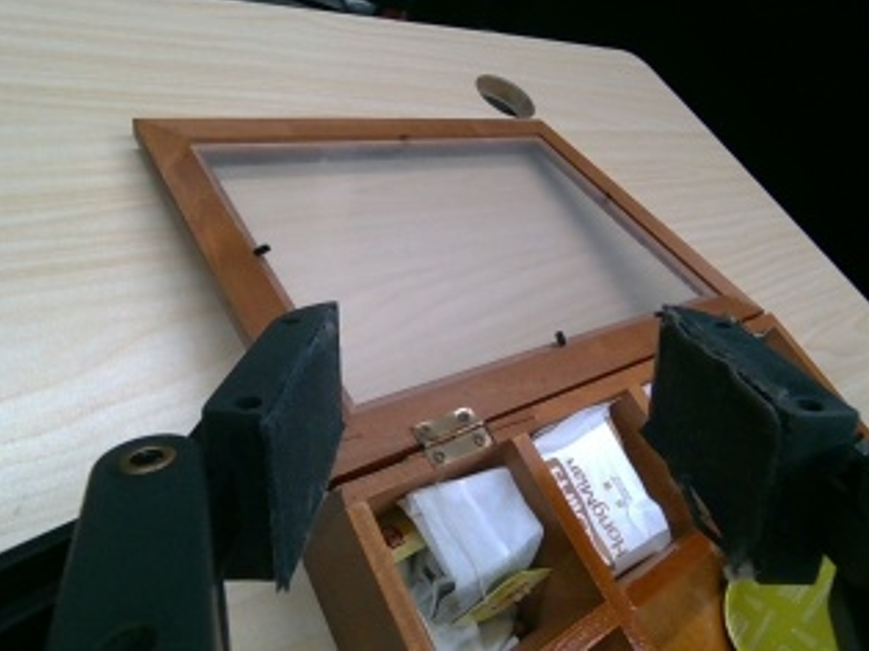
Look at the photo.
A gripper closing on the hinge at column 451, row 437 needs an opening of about 0.014 m.
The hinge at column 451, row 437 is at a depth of 0.189 m.
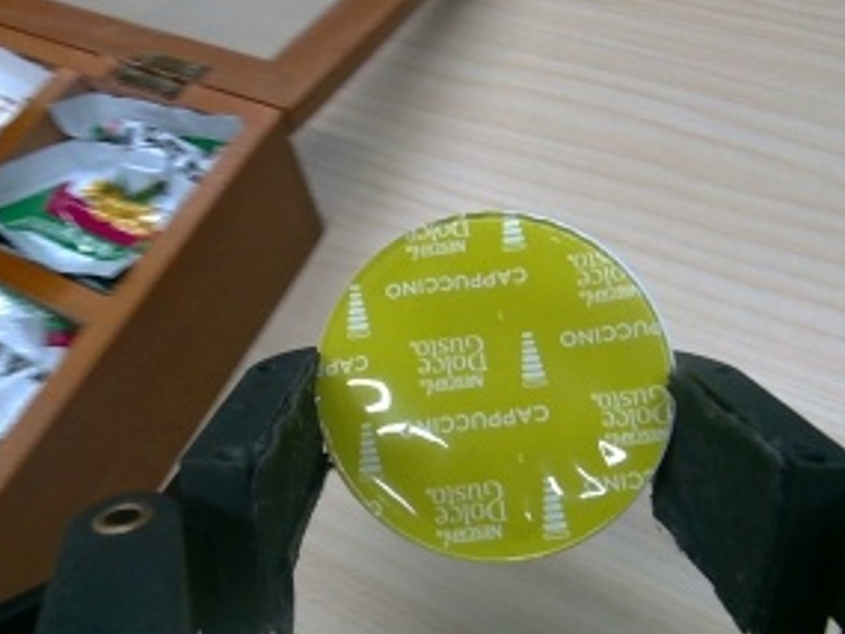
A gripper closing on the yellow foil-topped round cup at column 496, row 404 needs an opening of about 0.049 m.
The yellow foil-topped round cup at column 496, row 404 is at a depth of 0.089 m.
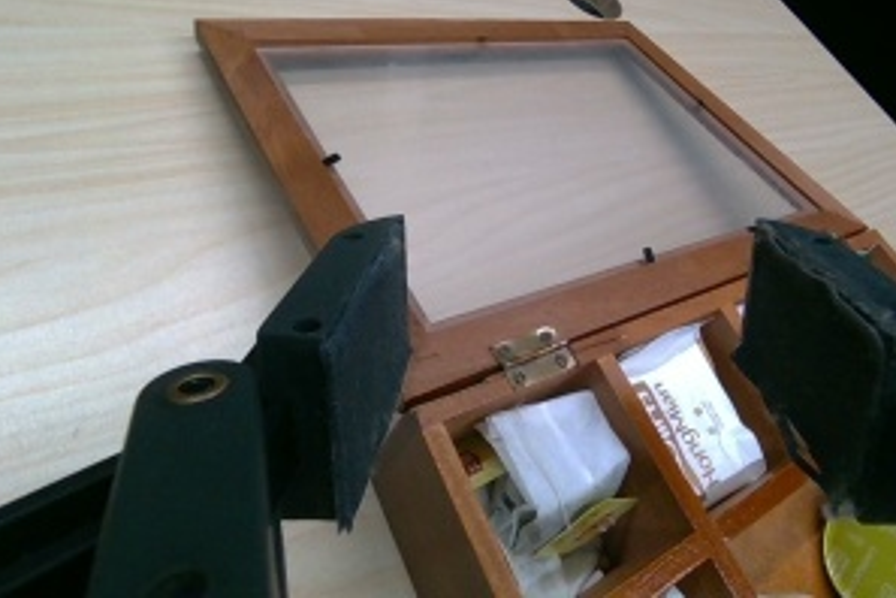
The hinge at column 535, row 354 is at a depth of 0.196 m.
